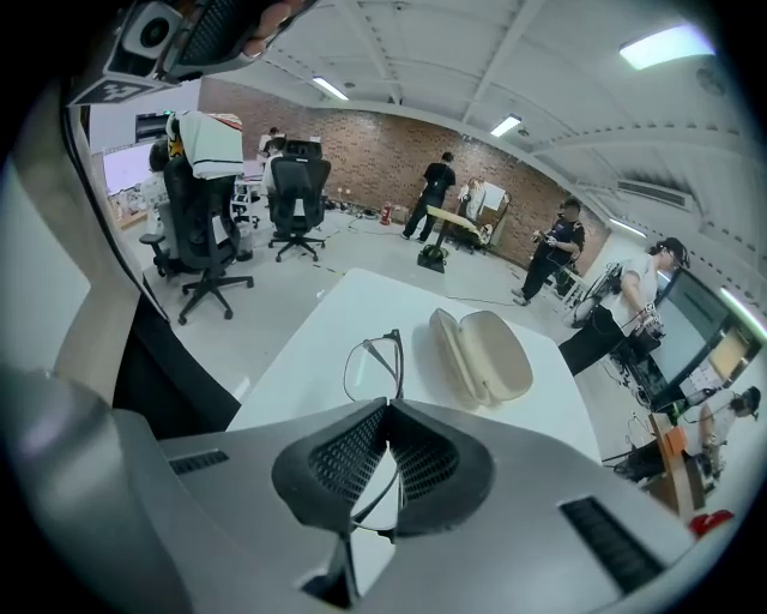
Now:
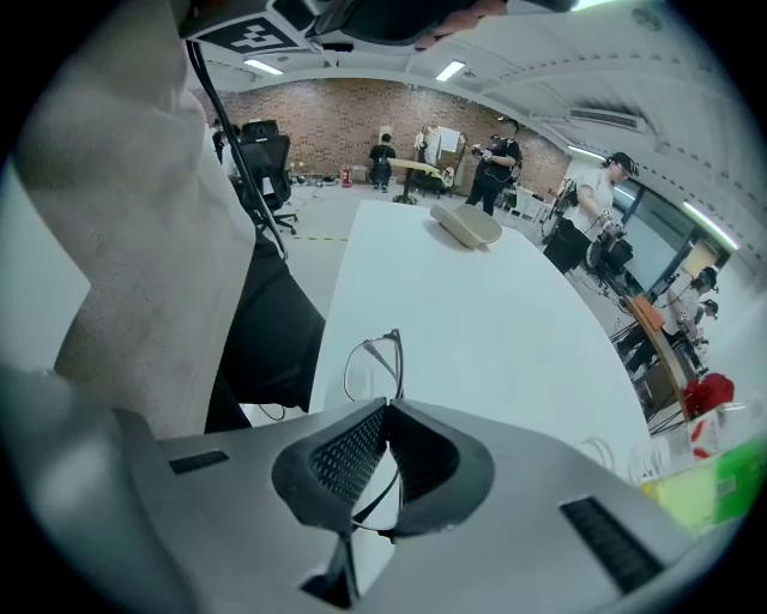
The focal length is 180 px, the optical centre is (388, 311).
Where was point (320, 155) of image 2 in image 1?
[367, 187]
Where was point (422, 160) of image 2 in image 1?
[462, 213]
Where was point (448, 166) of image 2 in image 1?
[488, 223]
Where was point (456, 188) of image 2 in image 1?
[491, 247]
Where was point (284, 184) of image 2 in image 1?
[318, 209]
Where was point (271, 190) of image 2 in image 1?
[302, 212]
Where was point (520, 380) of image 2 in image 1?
out of view
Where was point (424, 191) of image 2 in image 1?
[459, 244]
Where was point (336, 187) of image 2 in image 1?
[374, 222]
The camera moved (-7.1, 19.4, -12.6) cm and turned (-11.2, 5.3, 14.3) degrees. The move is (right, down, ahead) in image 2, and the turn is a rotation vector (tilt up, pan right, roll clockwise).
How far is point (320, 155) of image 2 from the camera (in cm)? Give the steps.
In image 1: (367, 187)
Lens distortion: too large to triangulate
Depth by eye ≈ 334.6 cm
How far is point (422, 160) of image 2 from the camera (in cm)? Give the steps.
In image 1: (462, 213)
Lens distortion: too large to triangulate
Depth by eye ≈ 325.1 cm
